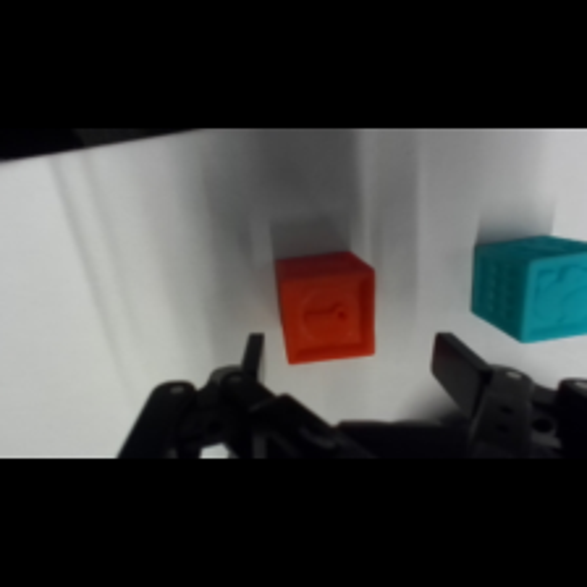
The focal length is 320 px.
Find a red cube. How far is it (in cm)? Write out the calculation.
Pixel: (326, 302)
Edge pixels: (280, 312), (374, 302)
Size in the image = √((374 − 280)² + (312 − 302)²) = 95 px
Actual size ≈ 5.7 cm
Distance = focal length × actual size ÷ size in the image = 320 × 5.7 ÷ 95 = 19.2 cm
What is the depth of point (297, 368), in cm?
25.3
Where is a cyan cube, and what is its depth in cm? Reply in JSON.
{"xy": [535, 289], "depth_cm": 19.5}
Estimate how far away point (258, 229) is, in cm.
22.0
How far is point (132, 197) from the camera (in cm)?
20.8
